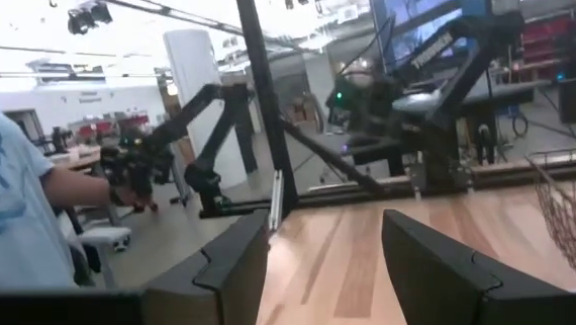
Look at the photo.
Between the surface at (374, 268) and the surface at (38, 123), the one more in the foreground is the surface at (374, 268).
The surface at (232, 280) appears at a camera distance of 0.07 m.
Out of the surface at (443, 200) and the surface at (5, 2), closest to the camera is the surface at (443, 200).
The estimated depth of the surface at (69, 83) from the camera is 3.98 m.
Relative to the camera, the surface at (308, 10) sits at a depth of 4.10 m.
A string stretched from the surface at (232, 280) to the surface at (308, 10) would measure 4.48 m.
